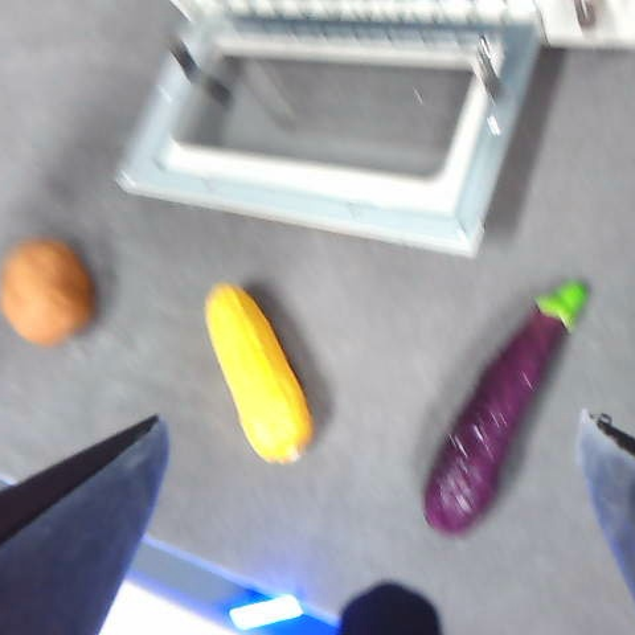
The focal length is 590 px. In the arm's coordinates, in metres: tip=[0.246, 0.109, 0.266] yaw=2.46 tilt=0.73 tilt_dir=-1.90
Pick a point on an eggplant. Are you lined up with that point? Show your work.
Eggplant: pixel (500, 409)
Spot straight below the gripper: (495, 478)
Offset right in the picture ≈ 0.006 m
Offset up in the picture ≈ 0.039 m
Picture right, in the arm's axes = (cos(yaw), sin(yaw)) = (cos(2.46), sin(2.46)) = (-0.777, 0.630)
Picture up, in the arm's axes = (-sin(yaw), cos(yaw)) = (-0.630, -0.777)
Move = offset right × picture right + offset up × picture up = 0.006 × (-0.777, 0.630) + 0.039 × (-0.630, -0.777) = (-0.029, -0.027) m
New position = tip + move = (0.246, 0.109) + (-0.029, -0.027) = (0.217, 0.082) m
Distance to move = √((-0.029)² + (-0.027)²) = 0.040 m
Lined up (within 0.02 m)? 0.040 ≥ 0.02, so no
